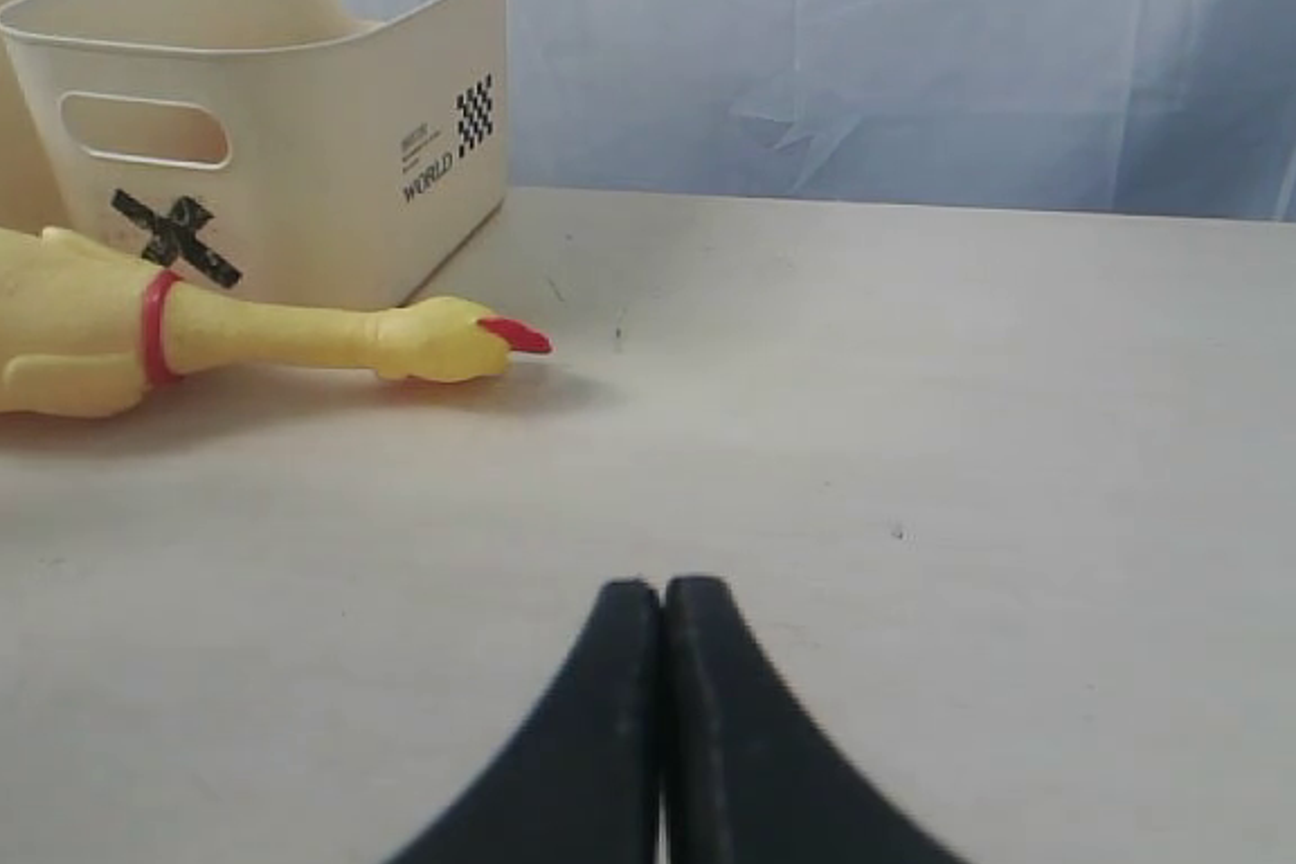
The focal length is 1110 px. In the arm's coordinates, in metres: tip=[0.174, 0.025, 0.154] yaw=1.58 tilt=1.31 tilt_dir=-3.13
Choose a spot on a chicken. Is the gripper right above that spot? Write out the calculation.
Chicken: pixel (64, 325)
Spot straight below the gripper: below the picture
Offset right in the picture ≈ -0.235 m
Offset up in the picture ≈ 0.297 m
Picture right, in the arm's axes = (cos(yaw), sin(yaw)) = (cos(1.58), sin(1.58)) = (-0.009, 1.000)
Picture up, in the arm's axes = (-sin(yaw), cos(yaw)) = (-1.000, -0.009)
Move = offset right × picture right + offset up × picture up = -0.235 × (-0.009, 1.000) + 0.297 × (-1.000, -0.009) = (-0.295, -0.238) m
Goal = tip + move = (0.174, 0.025) + (-0.295, -0.238) = (-0.121, -0.213) m
Distance to move = √((-0.295)² + (-0.238)²) = 0.379 m
Lined up (within 0.02 m)? 0.379 ≥ 0.02, so no
